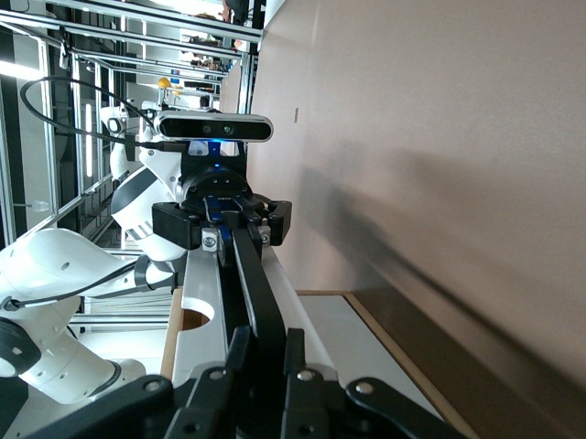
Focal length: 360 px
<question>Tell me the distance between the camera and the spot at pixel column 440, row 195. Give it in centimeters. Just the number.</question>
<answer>28.3</answer>
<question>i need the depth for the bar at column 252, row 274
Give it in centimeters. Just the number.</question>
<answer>18.5</answer>
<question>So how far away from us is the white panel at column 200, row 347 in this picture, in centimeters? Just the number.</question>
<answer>17.0</answer>
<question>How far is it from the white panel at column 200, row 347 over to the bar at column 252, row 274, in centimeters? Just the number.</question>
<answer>4.3</answer>
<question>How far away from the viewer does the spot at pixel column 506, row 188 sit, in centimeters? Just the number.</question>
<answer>22.2</answer>
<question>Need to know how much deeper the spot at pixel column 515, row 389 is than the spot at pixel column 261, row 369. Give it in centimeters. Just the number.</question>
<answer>7.1</answer>
